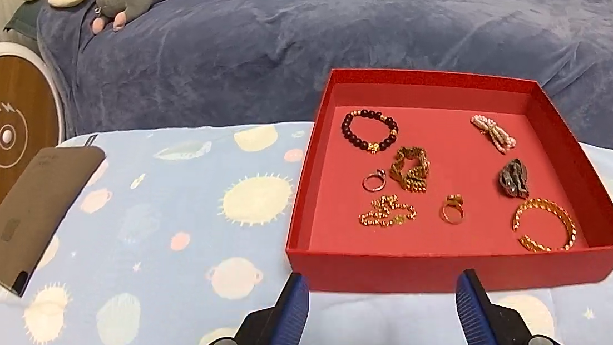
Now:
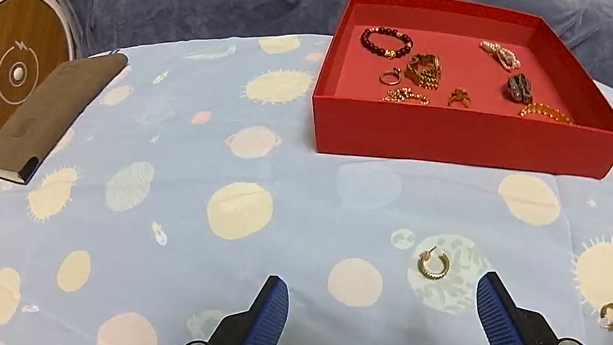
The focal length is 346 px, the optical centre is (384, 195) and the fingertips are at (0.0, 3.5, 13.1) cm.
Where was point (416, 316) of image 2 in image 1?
out of view
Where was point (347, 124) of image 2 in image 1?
[327, 271]
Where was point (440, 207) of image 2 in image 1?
out of view
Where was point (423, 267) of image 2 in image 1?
out of view
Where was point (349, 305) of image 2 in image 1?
out of view
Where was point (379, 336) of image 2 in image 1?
out of view
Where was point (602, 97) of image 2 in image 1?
[604, 192]
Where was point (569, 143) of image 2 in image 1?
[567, 264]
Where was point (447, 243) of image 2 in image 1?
out of view
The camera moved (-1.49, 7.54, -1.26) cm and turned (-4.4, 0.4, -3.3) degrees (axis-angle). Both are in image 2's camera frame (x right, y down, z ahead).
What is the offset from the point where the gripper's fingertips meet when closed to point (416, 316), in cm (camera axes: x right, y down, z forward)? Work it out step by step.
Match in image 1: out of view, so can't triangulate
Depth by eye ≈ 17.4 cm
Right of the camera ≈ 1.7 cm
Down from the camera ≈ 6.4 cm
Offset = (right, down, depth) − fingertips = (1.7, 6.4, 17.4) − (0.0, 3.5, 13.1) = (1.7, 2.9, 4.3) cm
Between the fingers? no
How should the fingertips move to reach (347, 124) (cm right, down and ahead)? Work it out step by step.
Match in image 1: (327, 271)
Lens distortion: small
Corrected for the turn = (327, 271) rotated by (4.4, -0.4, 3.3) degrees = (322, 240)
Shift in y = 240 − 124 = 116 px
Pixels from centre = 240 − 195 = 45 px
Depth = (focal length × move down − pixels from centre × move ahead) / shift = (346 × 7.54 − 45 × (-1.26)) / 116 = (2608.84 − (-56.7)) / 116 = 2665.54 / 116 = 23.0 cm
Right of the camera = (x − centre x) × depth / focal length = (347 − 384) × 23.0 / 346 = -2.5 cm
Down from the camera = (y − centre y) × depth / focal length = (124 − 195) × 23.0 / 346 = -4.7 cm
Offset = (right, down, depth) − fingertips = (-2.5, -4.7, 23.0) − (0.0, 3.5, 13.1) = (-2.5, -8.2, 9.9) cm
Between the fingers? no
